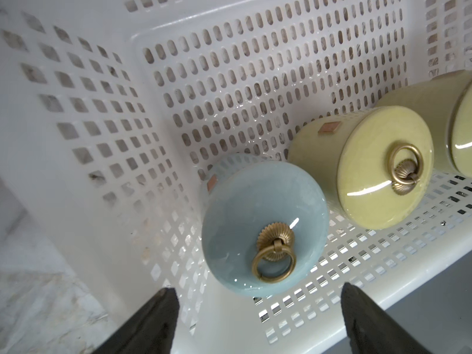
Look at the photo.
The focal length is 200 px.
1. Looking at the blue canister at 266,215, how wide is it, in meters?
Roughly 0.074 meters
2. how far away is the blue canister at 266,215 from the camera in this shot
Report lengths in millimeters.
Roughly 106 millimeters
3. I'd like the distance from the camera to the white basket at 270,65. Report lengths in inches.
Roughly 7.1 inches
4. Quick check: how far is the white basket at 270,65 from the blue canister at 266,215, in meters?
Roughly 0.138 meters
